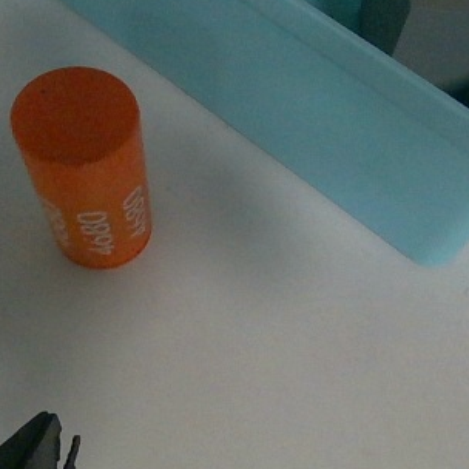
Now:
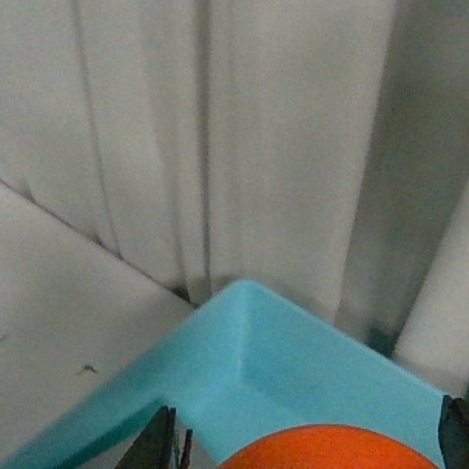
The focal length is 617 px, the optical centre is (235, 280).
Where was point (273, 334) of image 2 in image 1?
out of view
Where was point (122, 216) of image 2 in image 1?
out of view
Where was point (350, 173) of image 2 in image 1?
out of view
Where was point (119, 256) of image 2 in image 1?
out of view
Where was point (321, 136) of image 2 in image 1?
out of view
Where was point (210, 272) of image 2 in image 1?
out of view
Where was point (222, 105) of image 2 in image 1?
out of view
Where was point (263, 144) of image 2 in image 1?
out of view
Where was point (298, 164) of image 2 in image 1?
out of view
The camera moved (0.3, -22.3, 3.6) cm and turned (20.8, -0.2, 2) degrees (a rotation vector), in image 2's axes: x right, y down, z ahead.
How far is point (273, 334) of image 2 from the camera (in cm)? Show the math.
In image 1: out of view, so can't triangulate
Depth ≈ 43.6 cm
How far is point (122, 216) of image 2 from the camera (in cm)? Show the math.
In image 1: out of view, so can't triangulate
Depth ≈ 51.9 cm
